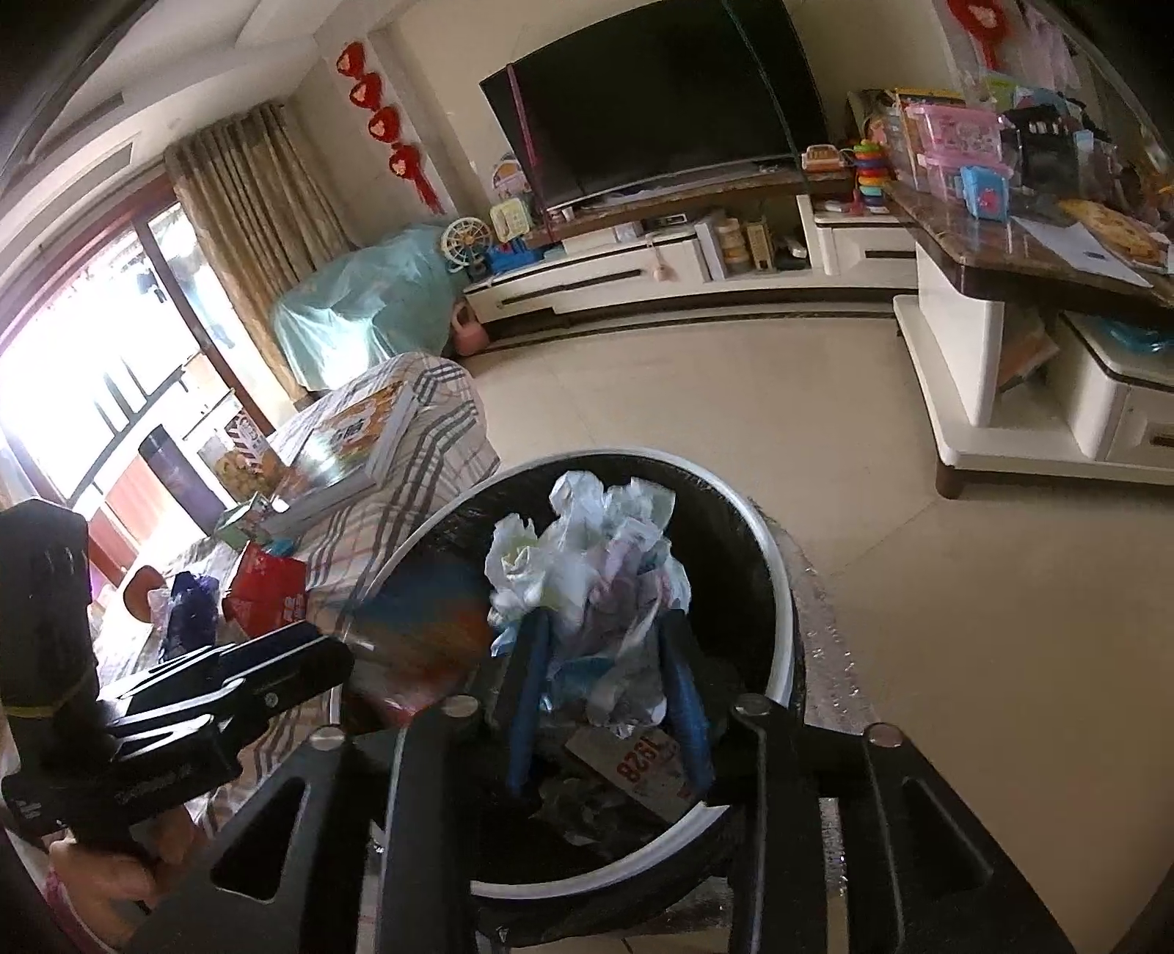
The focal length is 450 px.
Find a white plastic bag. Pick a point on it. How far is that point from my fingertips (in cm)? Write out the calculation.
Where the fingertips would meet: at (599, 630), depth ≈ 12.9 cm
White plastic bag: at (601, 564), depth ≈ 12.0 cm
Ahead = object depth - fingertip depth = 12.0 - 12.9 = -0.9 cm
Right of the fingertips ≈ 0.0 cm
Down from the fingertips ≈ -2.1 cm
Straight-line distance = √(ahead² + right² + down²) = √((-0.9)² + 0.0² + (-2.1)²) = 2.3 cm
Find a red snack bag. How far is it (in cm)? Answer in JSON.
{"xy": [266, 594], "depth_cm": 22.7}
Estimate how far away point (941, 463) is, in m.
0.610
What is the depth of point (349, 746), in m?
0.065
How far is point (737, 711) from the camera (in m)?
0.076
